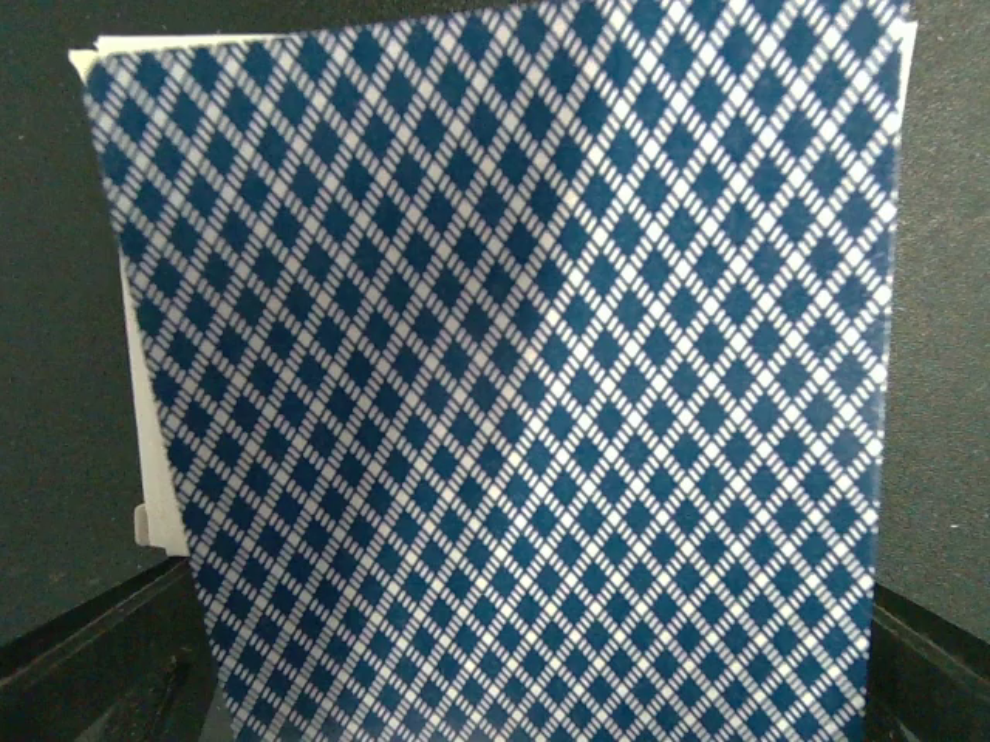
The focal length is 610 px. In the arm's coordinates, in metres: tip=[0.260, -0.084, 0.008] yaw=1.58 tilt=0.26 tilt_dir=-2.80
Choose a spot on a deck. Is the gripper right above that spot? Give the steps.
Deck: pixel (512, 371)
Spot straight below the gripper: (500, 584)
Error right in the image ≈ 0.004 m
Error up in the image ≈ 0.042 m
Image right, in the arm's axes = (cos(yaw), sin(yaw)) = (cos(1.58), sin(1.58)) = (-0.009, 1.000)
Image up, in the arm's axes = (-sin(yaw), cos(yaw)) = (-1.000, -0.009)
Move = error right * image right + error up * image up = 0.004 * (-0.009, 1.000) + 0.042 * (-1.000, -0.009) = (-0.042, 0.004) m
Target = tip + move = (0.260, -0.084) + (-0.042, 0.004) = (0.218, -0.080) m
Distance to move = sqrt((-0.042)^2 + 0.004^2) = 0.042 m
Lined up (within 0.02 m)? 0.042 >= 0.02, so no
